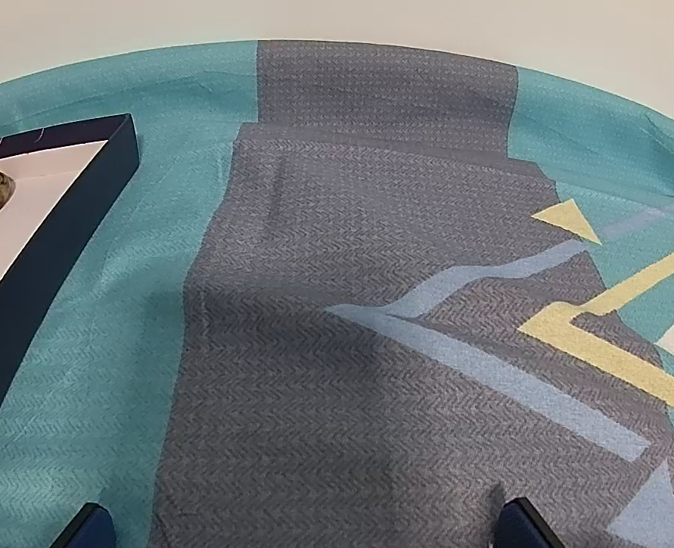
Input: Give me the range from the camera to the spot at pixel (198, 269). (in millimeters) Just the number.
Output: 168
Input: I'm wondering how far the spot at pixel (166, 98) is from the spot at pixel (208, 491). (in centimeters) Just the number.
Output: 26.6
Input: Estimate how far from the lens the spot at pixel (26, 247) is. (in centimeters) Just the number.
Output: 13.7
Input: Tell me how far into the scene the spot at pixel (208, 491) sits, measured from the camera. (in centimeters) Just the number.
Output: 10.6
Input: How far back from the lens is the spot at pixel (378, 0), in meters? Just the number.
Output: 0.266
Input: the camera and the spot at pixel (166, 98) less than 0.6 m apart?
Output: Yes.
